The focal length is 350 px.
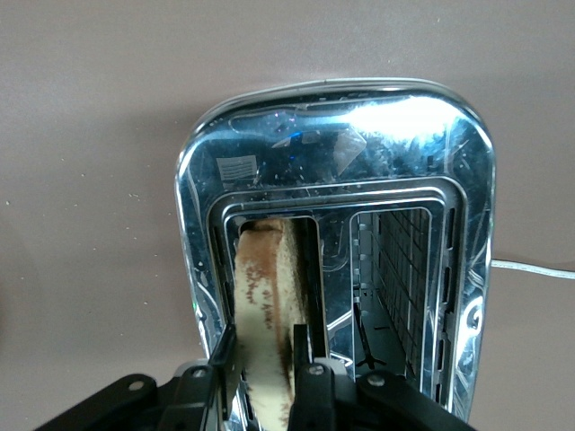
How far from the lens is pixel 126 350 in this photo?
0.419 m

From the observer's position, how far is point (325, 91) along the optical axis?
147 millimetres

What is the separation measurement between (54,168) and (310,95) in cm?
31.0

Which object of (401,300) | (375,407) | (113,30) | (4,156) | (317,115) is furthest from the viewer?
(4,156)

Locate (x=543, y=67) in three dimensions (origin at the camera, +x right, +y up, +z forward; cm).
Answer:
(22.0, 13.0, 30.0)

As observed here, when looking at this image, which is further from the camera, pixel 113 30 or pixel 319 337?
pixel 113 30

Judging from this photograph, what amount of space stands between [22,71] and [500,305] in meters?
0.535

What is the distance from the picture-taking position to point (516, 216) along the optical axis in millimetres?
348

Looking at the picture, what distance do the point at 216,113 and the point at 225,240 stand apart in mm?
58

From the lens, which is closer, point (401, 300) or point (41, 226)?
point (401, 300)

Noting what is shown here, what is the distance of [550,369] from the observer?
0.414 meters

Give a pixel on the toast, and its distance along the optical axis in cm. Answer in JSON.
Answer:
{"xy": [265, 296], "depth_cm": 13.9}

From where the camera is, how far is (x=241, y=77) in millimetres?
308

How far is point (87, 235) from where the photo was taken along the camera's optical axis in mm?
367

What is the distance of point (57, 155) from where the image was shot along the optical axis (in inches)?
13.28

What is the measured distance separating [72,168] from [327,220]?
0.299 metres

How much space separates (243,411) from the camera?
199 mm

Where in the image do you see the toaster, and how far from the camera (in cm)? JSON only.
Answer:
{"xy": [332, 144], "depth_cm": 14.9}

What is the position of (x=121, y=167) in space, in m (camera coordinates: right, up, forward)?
(-0.165, 0.049, 0.340)
